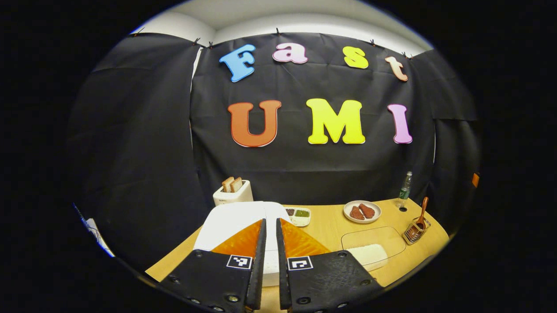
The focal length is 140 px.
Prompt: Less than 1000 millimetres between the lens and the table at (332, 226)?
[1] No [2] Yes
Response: 2

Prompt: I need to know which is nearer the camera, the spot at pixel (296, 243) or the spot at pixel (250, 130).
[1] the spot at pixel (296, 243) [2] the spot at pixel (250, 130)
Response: 1

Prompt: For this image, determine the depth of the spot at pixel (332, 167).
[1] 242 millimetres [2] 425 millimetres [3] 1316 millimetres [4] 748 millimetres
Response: 4

